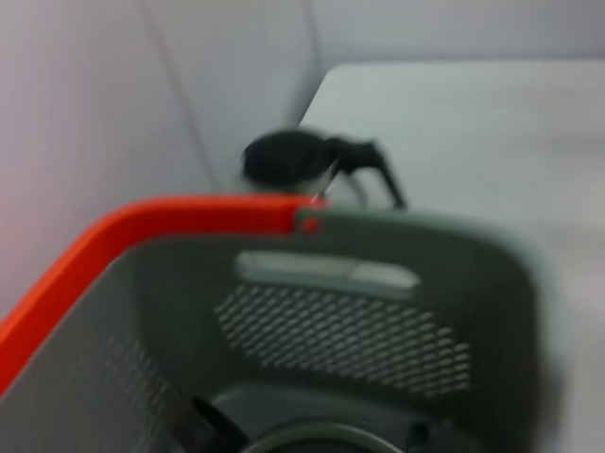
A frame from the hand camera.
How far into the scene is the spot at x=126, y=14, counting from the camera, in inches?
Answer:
15.6 in
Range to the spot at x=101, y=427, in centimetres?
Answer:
34.8 cm
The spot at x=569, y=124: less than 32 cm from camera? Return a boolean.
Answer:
false
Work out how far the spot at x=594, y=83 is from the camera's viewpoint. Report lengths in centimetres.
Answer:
66.2 cm
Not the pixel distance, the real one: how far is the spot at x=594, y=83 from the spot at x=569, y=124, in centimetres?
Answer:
8.5 cm
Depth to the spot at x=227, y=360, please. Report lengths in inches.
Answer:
17.1 in
